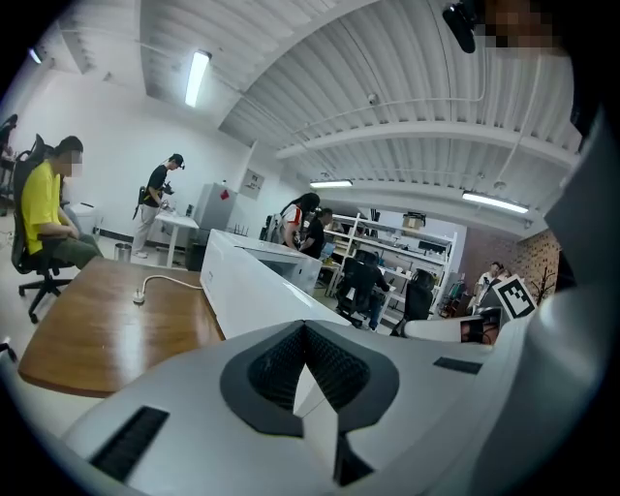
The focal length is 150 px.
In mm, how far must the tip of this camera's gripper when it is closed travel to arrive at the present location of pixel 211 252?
544

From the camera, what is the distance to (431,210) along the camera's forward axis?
2.638 metres

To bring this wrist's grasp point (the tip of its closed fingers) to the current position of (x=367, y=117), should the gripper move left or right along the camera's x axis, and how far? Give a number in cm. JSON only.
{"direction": "right", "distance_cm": 84.0}

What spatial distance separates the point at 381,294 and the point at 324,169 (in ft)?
10.507

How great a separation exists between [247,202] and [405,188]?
3.533m

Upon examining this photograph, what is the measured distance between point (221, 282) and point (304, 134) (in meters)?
2.986

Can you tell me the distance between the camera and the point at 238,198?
9.586 feet

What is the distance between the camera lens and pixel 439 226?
3874mm

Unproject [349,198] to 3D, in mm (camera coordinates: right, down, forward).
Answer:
(1200, -1309, 3991)

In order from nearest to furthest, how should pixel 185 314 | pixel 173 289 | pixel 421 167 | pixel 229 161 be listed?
1. pixel 185 314
2. pixel 173 289
3. pixel 421 167
4. pixel 229 161

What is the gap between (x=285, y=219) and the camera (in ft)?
4.816

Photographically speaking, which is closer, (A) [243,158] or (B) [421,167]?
(B) [421,167]

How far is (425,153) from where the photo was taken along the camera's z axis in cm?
172.3

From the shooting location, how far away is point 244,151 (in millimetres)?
2902

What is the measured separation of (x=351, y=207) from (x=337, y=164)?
5.411 feet

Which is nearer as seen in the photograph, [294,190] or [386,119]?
[386,119]

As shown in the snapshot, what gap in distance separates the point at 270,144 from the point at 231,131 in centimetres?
96.9

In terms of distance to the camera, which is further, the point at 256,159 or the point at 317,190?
the point at 317,190

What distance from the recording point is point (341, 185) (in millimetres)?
3063

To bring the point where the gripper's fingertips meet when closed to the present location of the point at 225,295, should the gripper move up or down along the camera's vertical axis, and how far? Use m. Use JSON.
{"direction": "down", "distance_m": 0.092}

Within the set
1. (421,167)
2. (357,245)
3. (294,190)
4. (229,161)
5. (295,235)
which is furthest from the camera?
(294,190)

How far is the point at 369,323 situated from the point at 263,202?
3.335 metres

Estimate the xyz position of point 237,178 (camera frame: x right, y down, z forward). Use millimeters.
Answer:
(-1558, -1461, 2943)

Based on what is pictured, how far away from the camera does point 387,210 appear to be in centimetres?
358.5

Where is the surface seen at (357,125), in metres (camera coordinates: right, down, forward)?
(0.774, -1.810, 1.804)

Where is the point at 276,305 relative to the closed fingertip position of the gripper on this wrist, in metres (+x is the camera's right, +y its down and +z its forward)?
(-0.059, 0.049, 0.117)

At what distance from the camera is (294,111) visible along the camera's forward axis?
73.22 inches
